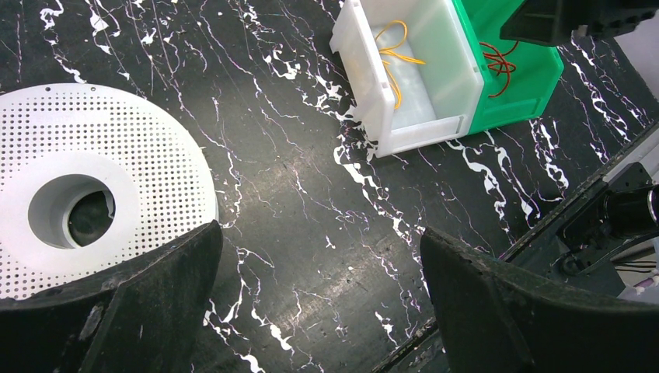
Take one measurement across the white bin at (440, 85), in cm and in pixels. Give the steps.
Real size ≈ 13.2 cm
Edges: (350, 85), (469, 46)
Size in the image = sqrt((469 - 350)^2 + (85 - 46)^2) = 125 px
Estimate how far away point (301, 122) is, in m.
0.374
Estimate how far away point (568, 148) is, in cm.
47.2
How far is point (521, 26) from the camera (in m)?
0.327
